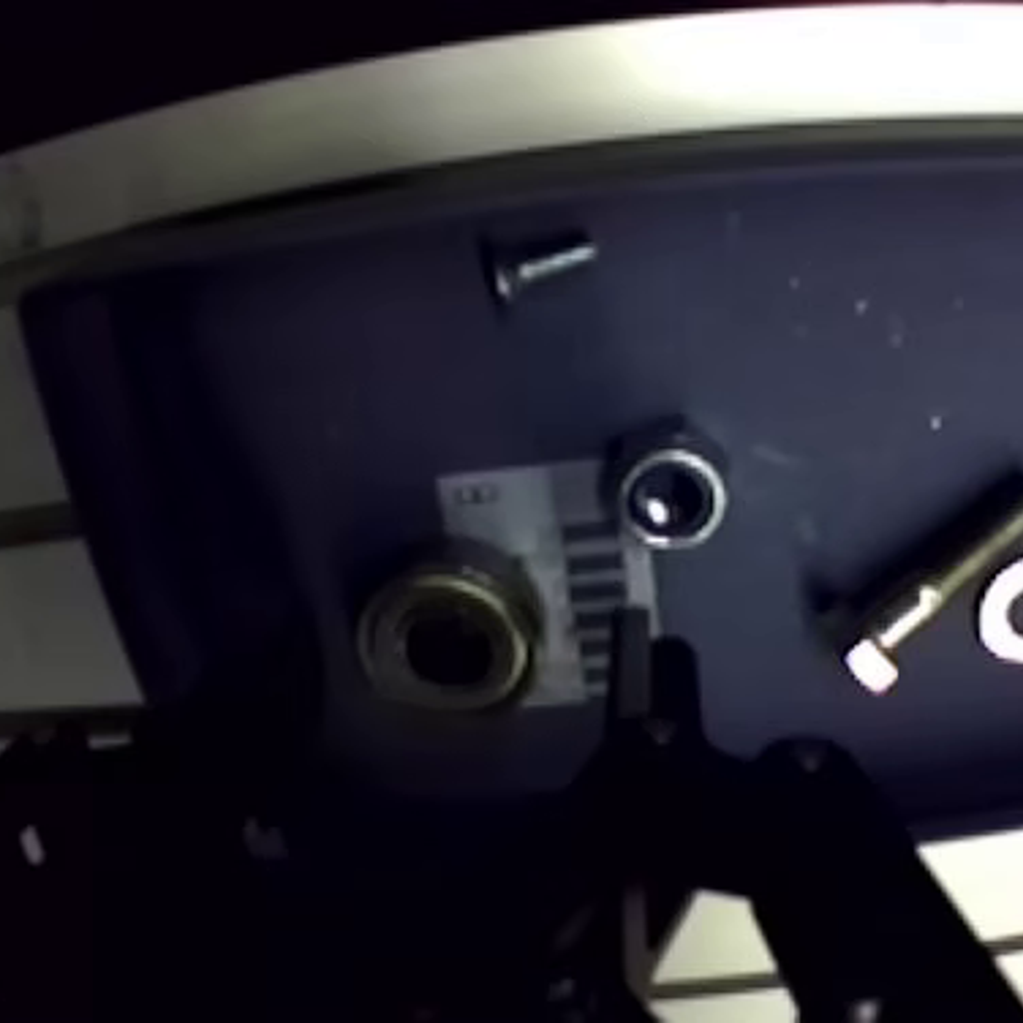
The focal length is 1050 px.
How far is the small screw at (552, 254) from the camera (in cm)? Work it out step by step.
Physical span ~ 1.6 cm
Opposite edges: (494, 284), (586, 238)
Apparent span = sqrt((586 - 494)**2 + (284 - 238)**2) = 103 px
Distance = focal length * physical span / apparent span = 1050 * 1.6 / 103 = 16.3 cm
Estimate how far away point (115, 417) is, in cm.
15.0
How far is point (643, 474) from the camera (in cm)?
16.9
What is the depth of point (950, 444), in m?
0.178
